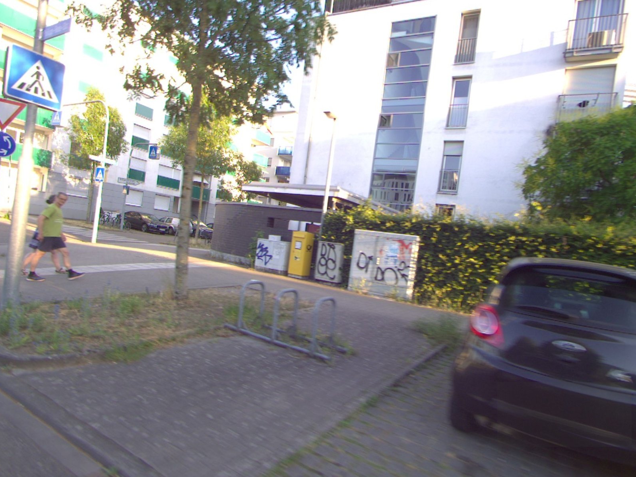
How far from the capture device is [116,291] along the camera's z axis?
6524mm

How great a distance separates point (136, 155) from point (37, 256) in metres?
32.1

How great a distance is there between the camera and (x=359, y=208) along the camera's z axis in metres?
10.9

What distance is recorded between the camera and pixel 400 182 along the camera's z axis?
23059 millimetres

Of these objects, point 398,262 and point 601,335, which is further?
point 398,262

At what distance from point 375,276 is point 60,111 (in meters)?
6.90

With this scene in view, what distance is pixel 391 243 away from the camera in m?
9.49

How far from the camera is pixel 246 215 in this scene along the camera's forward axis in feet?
43.1

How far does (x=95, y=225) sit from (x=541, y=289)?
3113 centimetres

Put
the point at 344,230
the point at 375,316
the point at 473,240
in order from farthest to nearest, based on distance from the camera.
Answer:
the point at 344,230
the point at 473,240
the point at 375,316

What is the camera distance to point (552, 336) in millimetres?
2586

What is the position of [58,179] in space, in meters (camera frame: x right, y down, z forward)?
(-19.93, -4.35, 31.55)

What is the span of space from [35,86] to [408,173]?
16.4 m

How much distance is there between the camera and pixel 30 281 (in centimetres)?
764

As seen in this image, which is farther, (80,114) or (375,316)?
(80,114)

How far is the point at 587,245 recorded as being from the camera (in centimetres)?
736

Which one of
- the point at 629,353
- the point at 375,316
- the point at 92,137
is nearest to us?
the point at 629,353

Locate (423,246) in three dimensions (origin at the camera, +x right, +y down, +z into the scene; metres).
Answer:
(2.54, 0.19, 9.26)

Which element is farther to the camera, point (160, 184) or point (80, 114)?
point (160, 184)

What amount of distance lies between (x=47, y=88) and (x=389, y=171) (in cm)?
1709

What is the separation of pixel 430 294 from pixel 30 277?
808 cm

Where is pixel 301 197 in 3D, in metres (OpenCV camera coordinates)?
(-0.52, -1.27, 12.72)

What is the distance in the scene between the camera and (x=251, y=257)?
1276 cm
